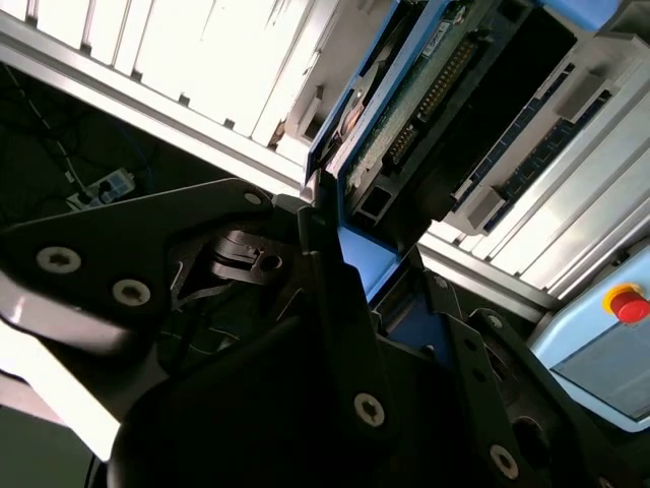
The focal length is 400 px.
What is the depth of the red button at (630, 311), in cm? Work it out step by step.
True span ≈ 2.9 cm
Edge pixels: (630, 291), (630, 322)
Span in the image = 322 - 291 = 31 px
Depth = focal length × true span / span in the image = 400 × 2.9 / 31 = 37.4 cm
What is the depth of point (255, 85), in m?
0.320
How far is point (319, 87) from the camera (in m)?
0.312
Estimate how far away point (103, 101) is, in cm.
32.4
